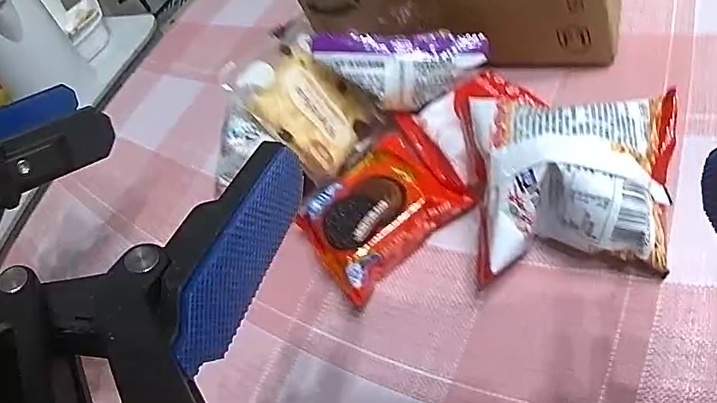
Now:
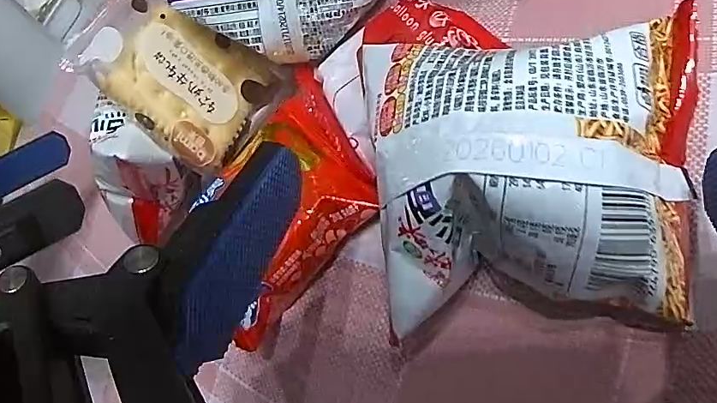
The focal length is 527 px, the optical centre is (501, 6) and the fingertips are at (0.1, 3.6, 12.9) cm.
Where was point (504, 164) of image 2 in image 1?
[573, 159]
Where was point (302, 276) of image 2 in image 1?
[402, 252]
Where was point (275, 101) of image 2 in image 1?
[374, 136]
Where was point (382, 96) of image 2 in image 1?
[493, 126]
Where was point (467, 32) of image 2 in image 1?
[531, 98]
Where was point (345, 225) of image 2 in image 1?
[436, 219]
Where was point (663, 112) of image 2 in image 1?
[654, 151]
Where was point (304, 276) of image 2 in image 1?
[403, 252]
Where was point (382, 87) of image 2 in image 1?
[491, 122]
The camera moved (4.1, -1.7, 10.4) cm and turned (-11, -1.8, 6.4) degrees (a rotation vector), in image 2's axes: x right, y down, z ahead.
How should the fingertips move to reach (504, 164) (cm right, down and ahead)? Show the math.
In image 1: (573, 159)
Lens distortion: small
With the camera's turn undone = (573, 159) rotated by (11, 1.8, -6.4) degrees = (598, 45)
Parallax in y = 45 - 164 = -119 px
Pixels from centre = 45 - 6 = 39 px
Depth = (focal length * move down - pixels from centre * move ahead) / parallax = (527 * (-1.7) - 39 * 10.4) / (-119) = (-895.9 - 405.6) / (-119) = -1301.5 / (-119) = 10.9 cm
Right of the camera = (x - centre x) * depth / focal length = (504 - 501) * 10.9 / 527 = 0.1 cm
Down from the camera = (y - centre y) * depth / focal length = (164 - 6) * 10.9 / 527 = 3.3 cm
From the fingertips = (right, down, depth) - fingertips = (0.1, 3.3, 10.9) - (0.1, 3.6, 12.9) = (0.0, -0.3, -2.0) cm
If I closed now, would that point be between the fingertips? yes
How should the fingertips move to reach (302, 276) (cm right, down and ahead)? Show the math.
In image 1: (402, 252)
Lens distortion: too large to triangulate
Estimated depth ~ 16.5 cm
Right of the camera ~ -7.3 cm
Down from the camera ~ 9.9 cm
From the fingertips = (right, down, depth) - fingertips = (-7.3, 9.9, 16.5) - (0.1, 3.6, 12.9) = (-7.4, 6.3, 3.6) cm
If I closed now, would that point be between the fingertips? no
